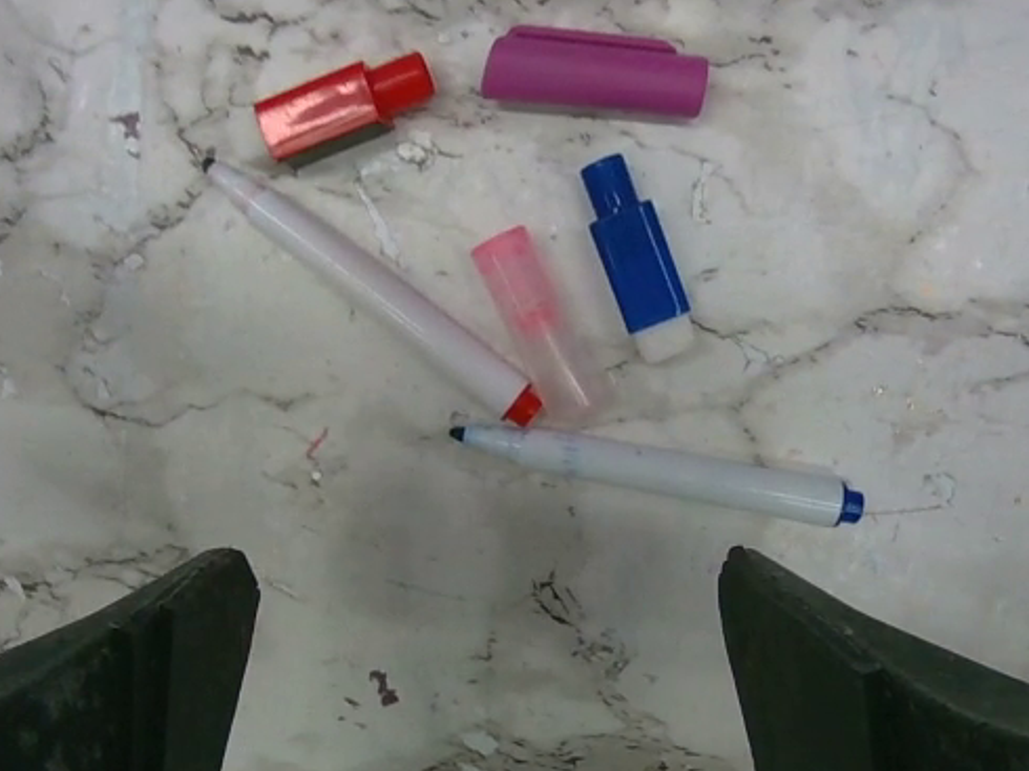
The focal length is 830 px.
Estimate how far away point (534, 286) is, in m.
0.169
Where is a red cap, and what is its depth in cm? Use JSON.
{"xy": [341, 106], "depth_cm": 15.7}
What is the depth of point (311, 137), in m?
0.158
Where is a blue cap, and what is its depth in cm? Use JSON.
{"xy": [635, 257], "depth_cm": 15.9}
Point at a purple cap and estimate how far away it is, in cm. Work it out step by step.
Pixel: (595, 72)
Edges: (485, 61), (709, 81)
Span in pixels = √((709 − 485)² + (81 − 61)²) = 225 px
Actual span ≈ 4.2 cm
Distance = focal length × actual span ÷ span in pixels = 830 × 4.2 ÷ 225 = 15.5 cm
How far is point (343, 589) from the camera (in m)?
0.191
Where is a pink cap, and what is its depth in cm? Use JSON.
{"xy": [532, 320], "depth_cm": 17.1}
